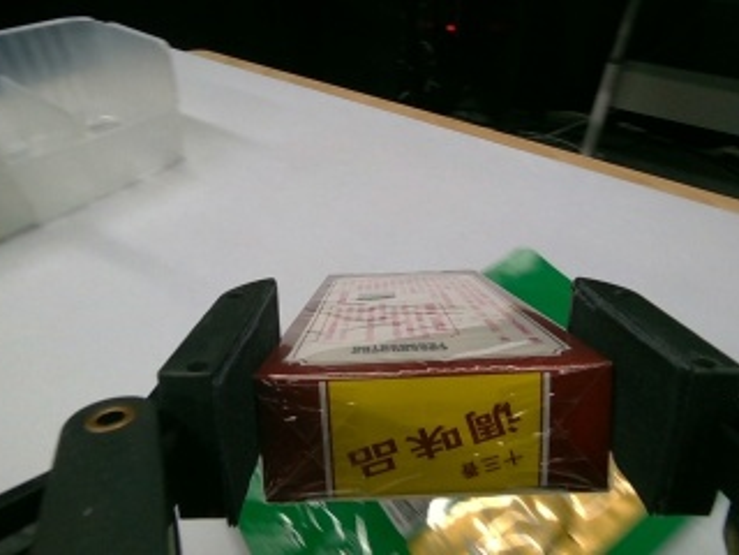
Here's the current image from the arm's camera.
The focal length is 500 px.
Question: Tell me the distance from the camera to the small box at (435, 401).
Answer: In this image, the depth of the small box at (435, 401) is roughly 77 mm.

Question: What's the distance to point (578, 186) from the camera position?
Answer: The z-distance from the camera to point (578, 186) is 413 mm.

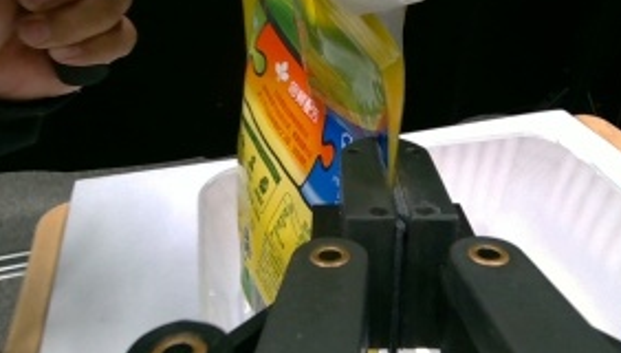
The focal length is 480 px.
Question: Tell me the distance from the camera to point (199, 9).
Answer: In this image, the depth of point (199, 9) is roughly 900 mm.

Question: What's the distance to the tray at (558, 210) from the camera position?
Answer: The z-distance from the camera to the tray at (558, 210) is 313 mm.

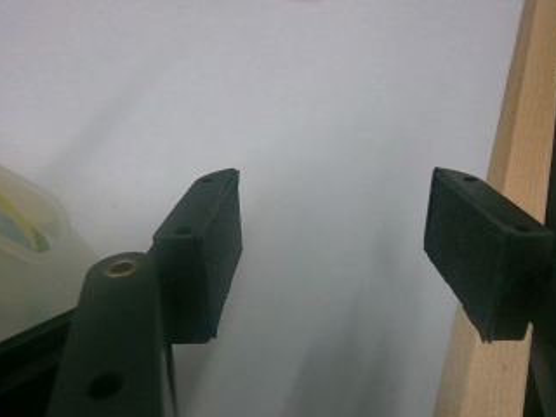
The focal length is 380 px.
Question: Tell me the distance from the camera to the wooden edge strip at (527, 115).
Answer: In this image, the depth of the wooden edge strip at (527, 115) is roughly 196 mm.

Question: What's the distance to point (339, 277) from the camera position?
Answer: The z-distance from the camera to point (339, 277) is 144 mm.

